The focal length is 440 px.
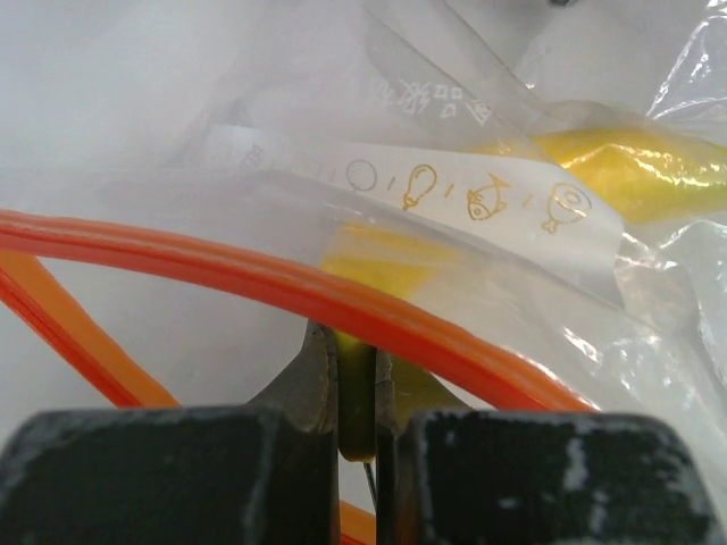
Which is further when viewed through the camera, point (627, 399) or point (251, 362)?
point (251, 362)

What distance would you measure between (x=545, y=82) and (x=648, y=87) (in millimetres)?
42

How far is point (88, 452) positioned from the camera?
0.105ft

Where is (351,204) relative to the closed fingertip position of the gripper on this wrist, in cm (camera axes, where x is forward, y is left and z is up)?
(2.4, 0.4, 4.5)

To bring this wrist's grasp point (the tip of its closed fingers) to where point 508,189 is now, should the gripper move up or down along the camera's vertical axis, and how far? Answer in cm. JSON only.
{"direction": "up", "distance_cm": 5.1}

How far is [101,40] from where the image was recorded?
214 millimetres

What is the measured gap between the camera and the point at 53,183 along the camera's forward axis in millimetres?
194

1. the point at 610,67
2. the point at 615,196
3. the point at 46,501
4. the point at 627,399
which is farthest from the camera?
the point at 610,67

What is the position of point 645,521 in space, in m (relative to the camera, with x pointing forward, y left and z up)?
(0.029, -0.019, -0.017)

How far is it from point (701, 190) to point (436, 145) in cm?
10.3

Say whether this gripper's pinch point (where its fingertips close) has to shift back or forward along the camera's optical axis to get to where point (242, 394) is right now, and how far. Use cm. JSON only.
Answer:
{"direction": "forward", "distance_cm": 2.3}

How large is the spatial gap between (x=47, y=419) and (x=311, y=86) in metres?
0.19

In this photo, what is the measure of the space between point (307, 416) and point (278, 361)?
107mm

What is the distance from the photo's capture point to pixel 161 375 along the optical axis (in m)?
0.17

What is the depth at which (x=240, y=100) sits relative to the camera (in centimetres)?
20.0

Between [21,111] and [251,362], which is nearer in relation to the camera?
[251,362]

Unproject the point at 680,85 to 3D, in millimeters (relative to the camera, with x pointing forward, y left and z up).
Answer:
(184, -132, 79)

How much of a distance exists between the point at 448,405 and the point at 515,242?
0.10 meters

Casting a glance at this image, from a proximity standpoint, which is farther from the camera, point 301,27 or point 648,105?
point 301,27

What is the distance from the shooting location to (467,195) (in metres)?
0.17

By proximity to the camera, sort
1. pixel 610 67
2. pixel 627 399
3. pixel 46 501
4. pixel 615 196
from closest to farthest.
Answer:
pixel 46 501, pixel 627 399, pixel 615 196, pixel 610 67

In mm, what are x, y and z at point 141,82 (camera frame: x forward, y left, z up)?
(207, 107, 91)

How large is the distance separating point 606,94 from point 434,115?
0.08 meters

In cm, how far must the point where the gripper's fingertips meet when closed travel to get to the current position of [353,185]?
6.0

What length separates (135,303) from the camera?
179 mm

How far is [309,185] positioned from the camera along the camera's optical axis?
0.18m

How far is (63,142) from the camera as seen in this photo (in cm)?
20.2
